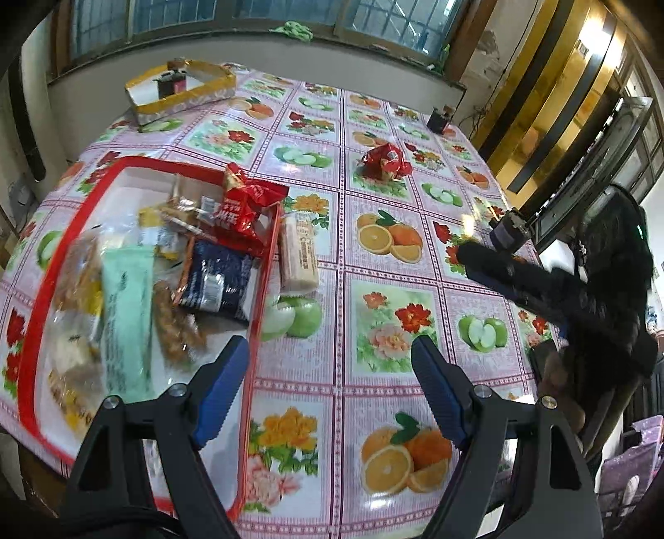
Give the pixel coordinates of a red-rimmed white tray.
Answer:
(54, 265)

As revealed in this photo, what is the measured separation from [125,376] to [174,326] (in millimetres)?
54

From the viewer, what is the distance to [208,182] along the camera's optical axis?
23.3cm

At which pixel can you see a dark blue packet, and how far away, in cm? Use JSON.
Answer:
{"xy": [216, 280], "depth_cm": 17.7}

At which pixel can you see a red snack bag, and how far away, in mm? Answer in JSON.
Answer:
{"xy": [384, 160], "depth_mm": 326}

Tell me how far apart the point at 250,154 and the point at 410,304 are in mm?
284

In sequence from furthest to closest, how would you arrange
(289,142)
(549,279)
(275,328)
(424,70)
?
(424,70), (289,142), (275,328), (549,279)

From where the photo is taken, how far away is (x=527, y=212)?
4.596ft

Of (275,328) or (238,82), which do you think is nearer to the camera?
(275,328)

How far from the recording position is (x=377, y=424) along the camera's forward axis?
0.179m

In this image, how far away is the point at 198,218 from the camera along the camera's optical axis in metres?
0.192

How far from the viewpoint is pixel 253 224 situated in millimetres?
213

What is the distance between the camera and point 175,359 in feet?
0.494

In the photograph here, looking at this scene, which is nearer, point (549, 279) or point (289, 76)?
point (549, 279)

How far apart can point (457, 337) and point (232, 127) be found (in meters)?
0.417

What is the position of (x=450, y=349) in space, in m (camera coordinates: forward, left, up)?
(0.235, -0.126, -0.078)

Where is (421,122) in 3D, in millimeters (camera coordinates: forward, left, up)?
(586, -255, 421)

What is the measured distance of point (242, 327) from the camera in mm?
187

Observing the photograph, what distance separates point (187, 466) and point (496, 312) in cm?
34.4

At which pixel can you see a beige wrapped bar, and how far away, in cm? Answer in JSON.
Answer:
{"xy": [297, 253], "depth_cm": 23.5}

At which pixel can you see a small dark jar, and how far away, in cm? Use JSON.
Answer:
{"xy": [440, 118], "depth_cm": 53.8}

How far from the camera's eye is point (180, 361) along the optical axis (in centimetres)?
15.3

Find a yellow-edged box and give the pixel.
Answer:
(183, 89)
